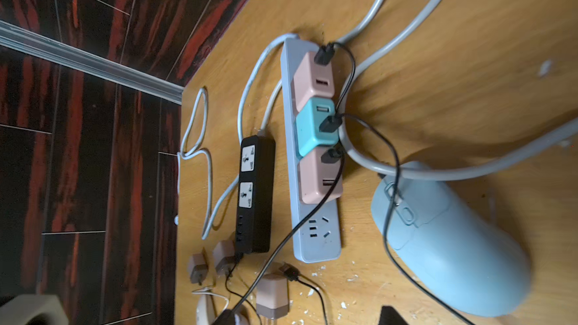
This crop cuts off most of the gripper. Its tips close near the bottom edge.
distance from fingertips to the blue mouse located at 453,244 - 10.1 centimetres
